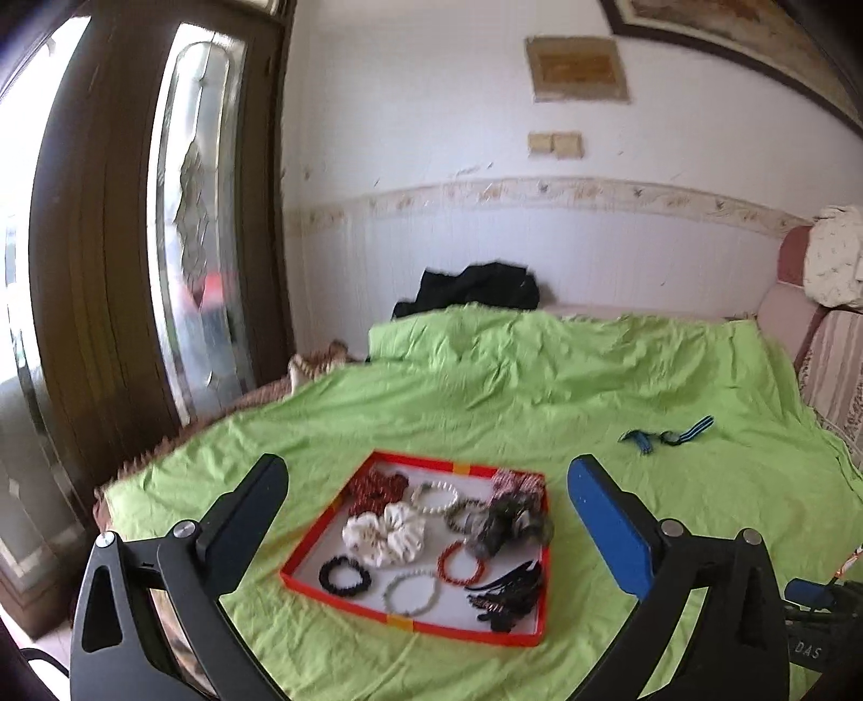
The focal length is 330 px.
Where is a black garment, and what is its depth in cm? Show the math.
Location: (492, 283)
Edges: (419, 291), (536, 284)
Size in the image = sqrt((536 - 419)**2 + (291 - 284)**2) = 117 px
True size ~ 33.9 cm
Depth = focal length * true size / size in the image = 330 * 33.9 / 117 = 95.6 cm
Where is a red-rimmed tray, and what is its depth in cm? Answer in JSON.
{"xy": [451, 619], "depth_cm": 24.8}
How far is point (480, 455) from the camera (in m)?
0.534
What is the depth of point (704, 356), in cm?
56.3
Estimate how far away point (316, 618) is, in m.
0.239
